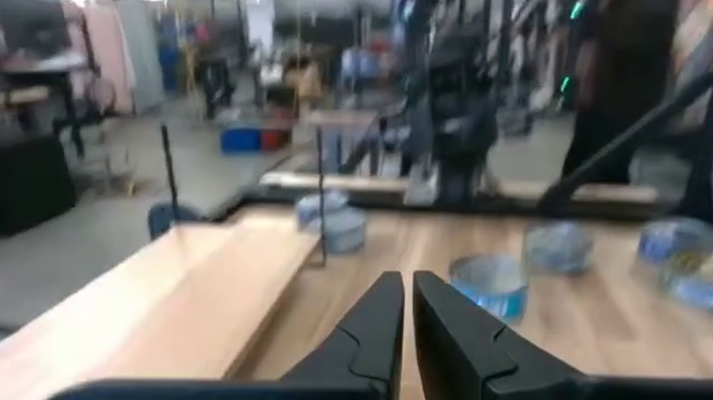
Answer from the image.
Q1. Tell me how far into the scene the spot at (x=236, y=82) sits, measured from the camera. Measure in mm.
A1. 4201 mm

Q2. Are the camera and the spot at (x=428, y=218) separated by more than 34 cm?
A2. Yes

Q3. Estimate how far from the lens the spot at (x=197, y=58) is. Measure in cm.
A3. 431.4 cm

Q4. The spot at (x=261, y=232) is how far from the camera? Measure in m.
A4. 0.563 m

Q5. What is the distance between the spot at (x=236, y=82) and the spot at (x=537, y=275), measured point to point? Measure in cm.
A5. 409.4 cm

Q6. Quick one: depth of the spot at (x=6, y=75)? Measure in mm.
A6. 3602 mm

